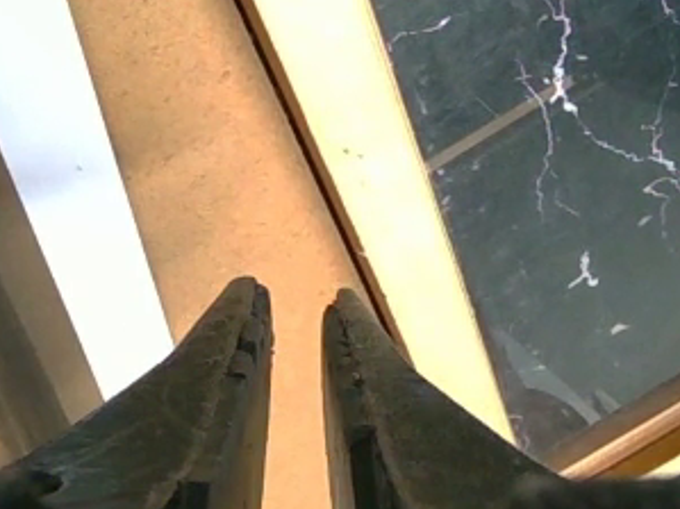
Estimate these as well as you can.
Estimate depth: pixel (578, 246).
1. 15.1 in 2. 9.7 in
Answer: 2
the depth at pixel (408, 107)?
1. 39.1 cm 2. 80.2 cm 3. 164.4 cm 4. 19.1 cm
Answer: 4
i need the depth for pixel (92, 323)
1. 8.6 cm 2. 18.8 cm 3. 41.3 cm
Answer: 2
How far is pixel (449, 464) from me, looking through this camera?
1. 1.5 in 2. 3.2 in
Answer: 2
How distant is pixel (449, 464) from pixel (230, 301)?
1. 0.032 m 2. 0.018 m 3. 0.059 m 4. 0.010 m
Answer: 3
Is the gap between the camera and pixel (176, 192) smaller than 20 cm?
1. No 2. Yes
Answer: 2
